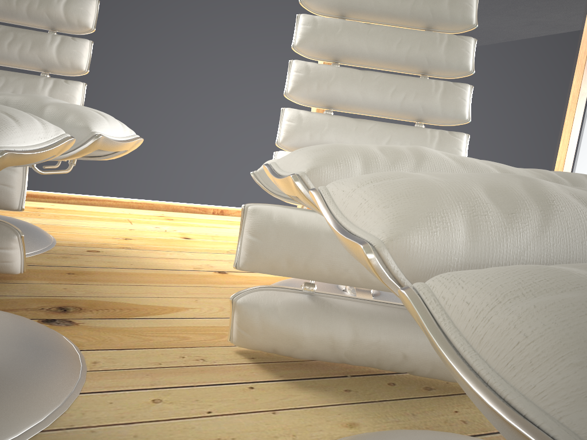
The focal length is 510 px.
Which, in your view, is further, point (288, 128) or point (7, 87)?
point (7, 87)

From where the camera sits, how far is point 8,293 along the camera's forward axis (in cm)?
114

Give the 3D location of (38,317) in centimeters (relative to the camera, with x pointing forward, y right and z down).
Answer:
(103, -52, 23)

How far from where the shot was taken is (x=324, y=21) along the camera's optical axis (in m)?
1.56

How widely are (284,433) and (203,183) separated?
1888mm

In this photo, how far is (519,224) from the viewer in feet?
1.06

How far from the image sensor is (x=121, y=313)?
111cm

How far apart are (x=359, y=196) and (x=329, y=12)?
143cm

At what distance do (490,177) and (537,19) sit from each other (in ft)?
10.9

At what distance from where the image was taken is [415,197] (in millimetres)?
319

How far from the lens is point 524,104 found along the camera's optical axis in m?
3.24

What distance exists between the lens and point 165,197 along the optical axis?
2474 mm

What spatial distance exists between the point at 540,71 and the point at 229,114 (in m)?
2.06

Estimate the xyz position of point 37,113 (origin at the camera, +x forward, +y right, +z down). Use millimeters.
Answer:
(701, -353, -126)

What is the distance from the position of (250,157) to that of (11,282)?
1.53 m

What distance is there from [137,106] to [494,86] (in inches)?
83.7

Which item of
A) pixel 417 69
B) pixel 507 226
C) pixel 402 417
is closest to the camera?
pixel 507 226

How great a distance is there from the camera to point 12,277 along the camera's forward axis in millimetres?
1239

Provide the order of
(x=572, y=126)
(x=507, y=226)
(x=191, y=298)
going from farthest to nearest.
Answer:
(x=572, y=126) > (x=191, y=298) > (x=507, y=226)

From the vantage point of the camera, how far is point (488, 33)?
3036 millimetres

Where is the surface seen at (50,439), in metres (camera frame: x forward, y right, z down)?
(0.66, -0.32, 0.30)

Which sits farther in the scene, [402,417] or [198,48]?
[198,48]

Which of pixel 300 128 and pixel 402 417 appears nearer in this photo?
pixel 402 417
